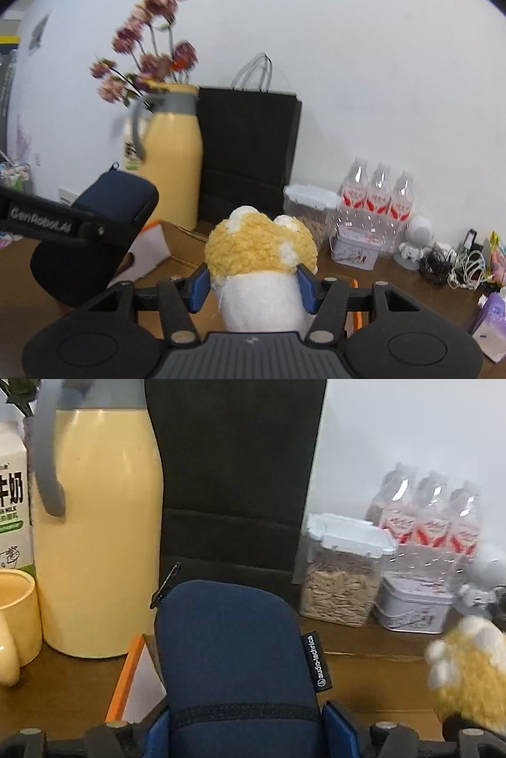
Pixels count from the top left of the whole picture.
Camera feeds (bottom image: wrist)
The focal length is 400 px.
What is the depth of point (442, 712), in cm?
18.5
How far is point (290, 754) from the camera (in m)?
0.123
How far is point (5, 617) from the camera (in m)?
0.319
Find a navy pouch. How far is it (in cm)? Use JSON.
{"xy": [235, 674], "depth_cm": 13.8}
